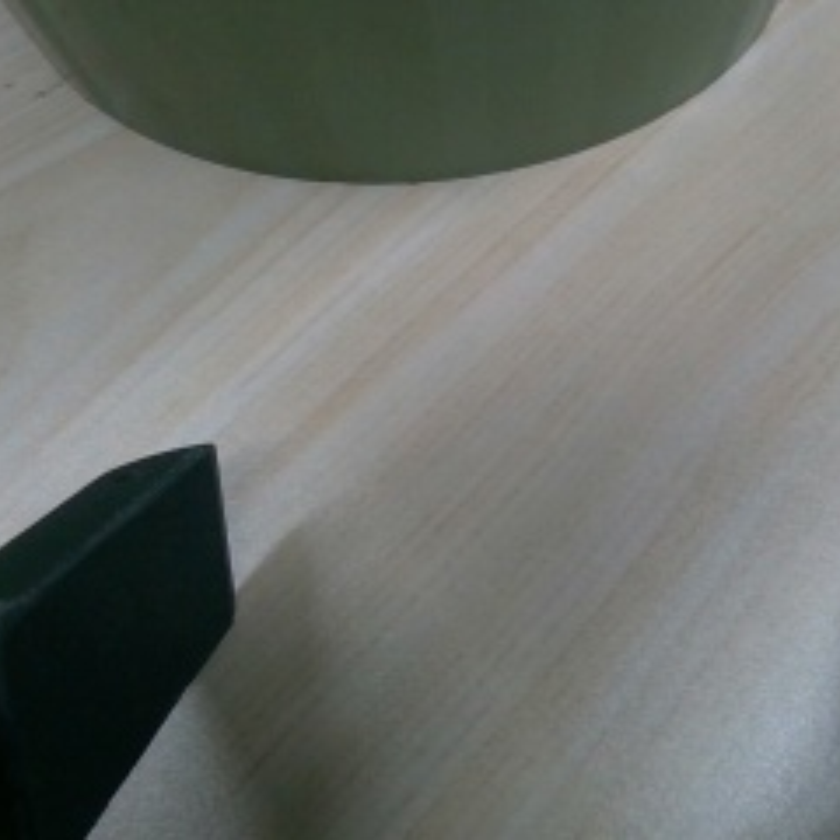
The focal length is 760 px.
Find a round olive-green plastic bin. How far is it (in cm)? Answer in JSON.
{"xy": [302, 89], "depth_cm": 11.0}
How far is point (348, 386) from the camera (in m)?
0.111
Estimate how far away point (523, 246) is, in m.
0.122
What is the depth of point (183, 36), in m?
0.104
